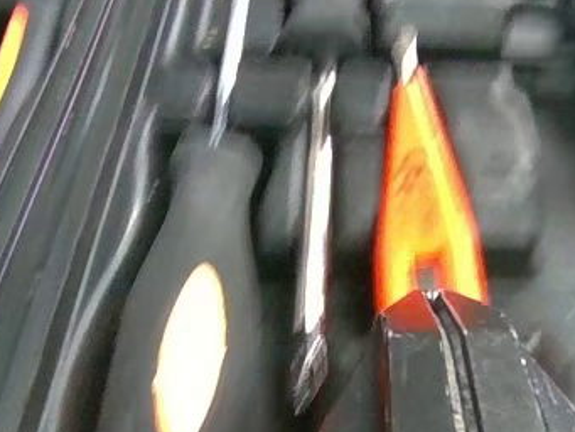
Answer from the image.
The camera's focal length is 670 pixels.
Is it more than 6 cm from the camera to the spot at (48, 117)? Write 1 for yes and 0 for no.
1
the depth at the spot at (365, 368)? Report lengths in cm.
7.8 cm
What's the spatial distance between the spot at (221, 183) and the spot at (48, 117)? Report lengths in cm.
3.9 cm
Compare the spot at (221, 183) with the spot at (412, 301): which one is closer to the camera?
The spot at (412, 301)
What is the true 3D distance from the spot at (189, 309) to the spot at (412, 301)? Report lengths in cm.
3.9 cm
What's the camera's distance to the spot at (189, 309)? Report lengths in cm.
10.9 cm
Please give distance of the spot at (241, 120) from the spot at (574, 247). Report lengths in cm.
7.4 cm
